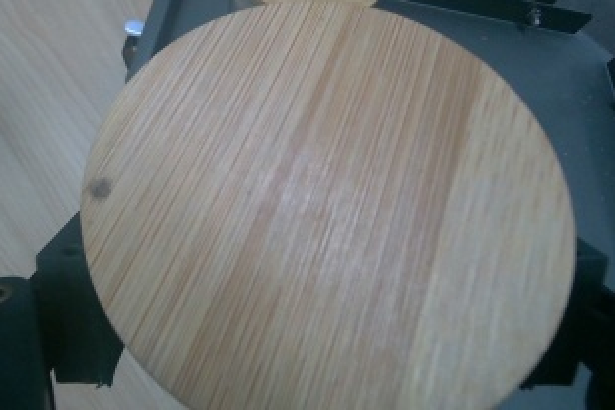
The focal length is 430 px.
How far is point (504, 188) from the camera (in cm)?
7.0
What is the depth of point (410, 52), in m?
0.080
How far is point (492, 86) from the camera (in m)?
0.076
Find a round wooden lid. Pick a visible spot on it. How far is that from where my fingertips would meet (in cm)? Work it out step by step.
Where the fingertips would meet: pixel (292, 196), depth ≈ 11.2 cm
Round wooden lid: pixel (327, 209), depth ≈ 6.9 cm
Forward = object depth − fingertip depth = 6.9 − 11.2 = -4.3 cm
Right of the fingertips ≈ 0.2 cm
Down from the fingertips ≈ 0.0 cm
Distance = √(forward² + right² + down²) = √((-4.3)² + 0.2² + 0.0²) = 4.3 cm
